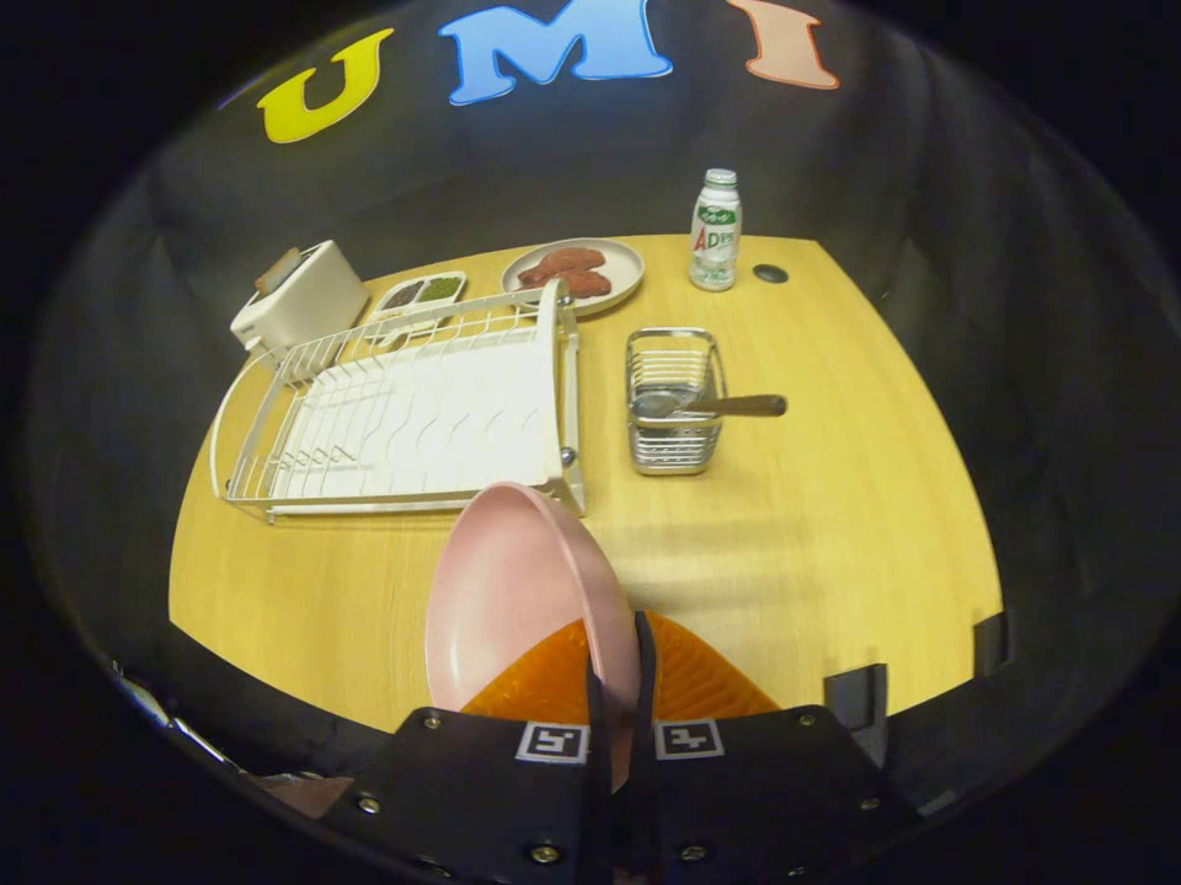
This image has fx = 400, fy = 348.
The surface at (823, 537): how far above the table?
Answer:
~0.0 cm
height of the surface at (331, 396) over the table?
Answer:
~1.7 cm
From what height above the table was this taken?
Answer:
~30.3 cm
